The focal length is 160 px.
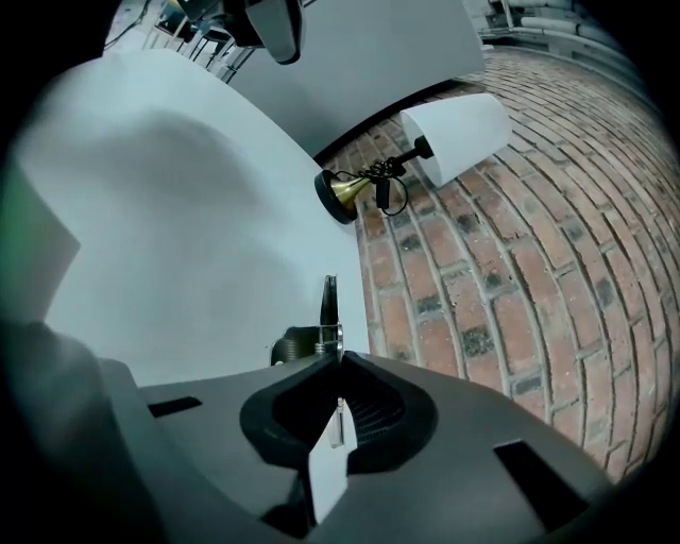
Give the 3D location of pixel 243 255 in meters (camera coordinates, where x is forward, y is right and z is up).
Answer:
(0.142, -0.094, 0.014)

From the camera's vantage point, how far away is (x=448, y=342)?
0.198m

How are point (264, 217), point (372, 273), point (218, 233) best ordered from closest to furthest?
point (218, 233) < point (264, 217) < point (372, 273)

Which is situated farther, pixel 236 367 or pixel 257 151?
pixel 257 151

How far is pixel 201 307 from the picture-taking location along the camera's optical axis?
0.097 m

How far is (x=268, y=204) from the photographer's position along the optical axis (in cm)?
18.9

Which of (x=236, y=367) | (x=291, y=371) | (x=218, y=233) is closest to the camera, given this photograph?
(x=291, y=371)

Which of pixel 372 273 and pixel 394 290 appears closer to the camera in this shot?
pixel 394 290

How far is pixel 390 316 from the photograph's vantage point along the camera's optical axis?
0.271 metres

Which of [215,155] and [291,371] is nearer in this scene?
[291,371]

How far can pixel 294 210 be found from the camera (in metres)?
0.229

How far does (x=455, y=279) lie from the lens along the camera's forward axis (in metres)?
0.225

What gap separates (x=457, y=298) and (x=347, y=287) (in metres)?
0.180

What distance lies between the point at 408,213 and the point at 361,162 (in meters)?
0.349

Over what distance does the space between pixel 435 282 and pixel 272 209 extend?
27.1cm

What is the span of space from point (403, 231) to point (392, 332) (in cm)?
20.3

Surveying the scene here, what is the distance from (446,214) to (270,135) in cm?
37.0

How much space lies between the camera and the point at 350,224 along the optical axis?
386 millimetres

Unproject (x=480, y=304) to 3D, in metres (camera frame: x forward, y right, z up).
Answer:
(0.188, 0.206, -0.050)

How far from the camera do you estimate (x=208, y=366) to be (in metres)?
0.086

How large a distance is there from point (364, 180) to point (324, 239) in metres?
0.163

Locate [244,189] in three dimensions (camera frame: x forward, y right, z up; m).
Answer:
(0.163, -0.114, 0.096)

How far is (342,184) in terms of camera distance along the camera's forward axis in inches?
12.77
